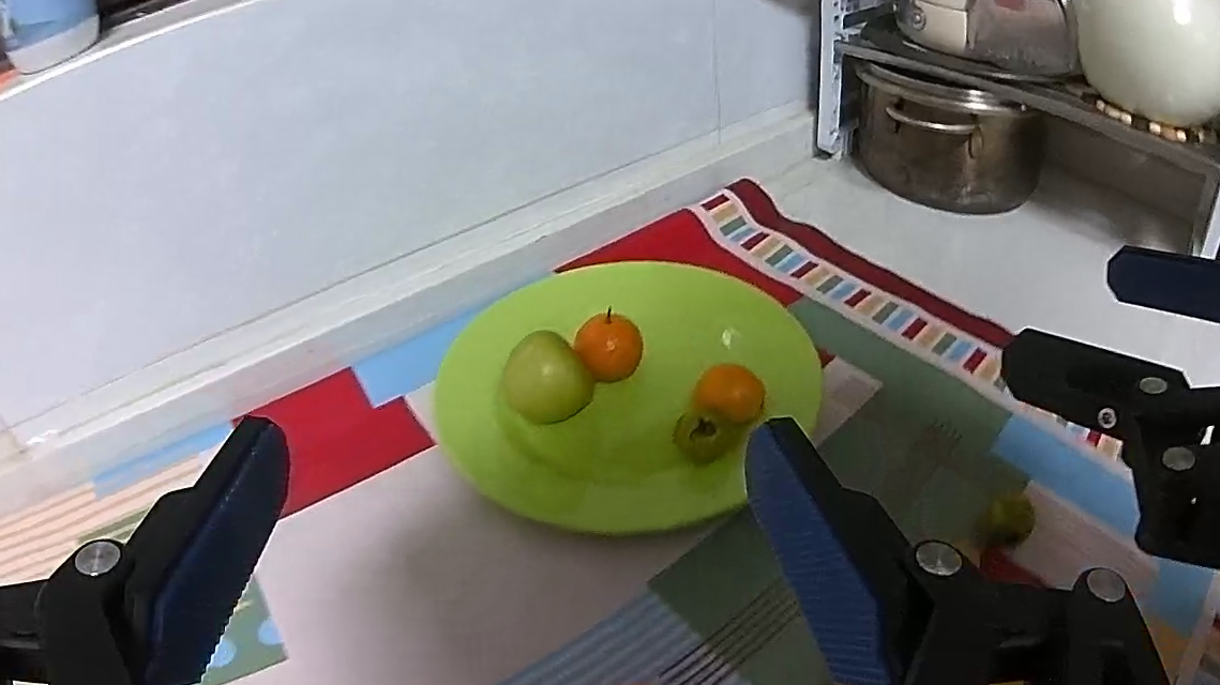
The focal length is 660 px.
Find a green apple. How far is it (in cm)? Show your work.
Position in the image: (547, 375)
Edge pixels: (513, 346), (572, 416)
Apparent size = sqrt((572 - 513)**2 + (416 - 346)**2) = 92 px
Physical size ~ 5.0 cm
Depth = focal length * physical size / apparent size = 660 * 5.0 / 92 = 35.9 cm
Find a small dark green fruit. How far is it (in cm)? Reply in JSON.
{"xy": [699, 437], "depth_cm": 30.7}
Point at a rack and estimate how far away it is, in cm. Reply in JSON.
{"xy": [1051, 89], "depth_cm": 38.3}
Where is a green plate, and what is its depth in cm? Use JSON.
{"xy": [751, 335], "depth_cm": 38.3}
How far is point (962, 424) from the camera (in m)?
0.301
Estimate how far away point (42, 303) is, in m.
0.308
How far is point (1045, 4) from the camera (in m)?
0.357
